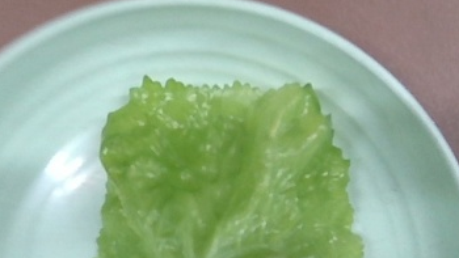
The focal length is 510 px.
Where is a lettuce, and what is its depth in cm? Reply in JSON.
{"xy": [226, 236], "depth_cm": 14.1}
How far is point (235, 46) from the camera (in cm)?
16.7
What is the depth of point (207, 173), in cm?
14.6
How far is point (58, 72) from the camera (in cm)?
16.6
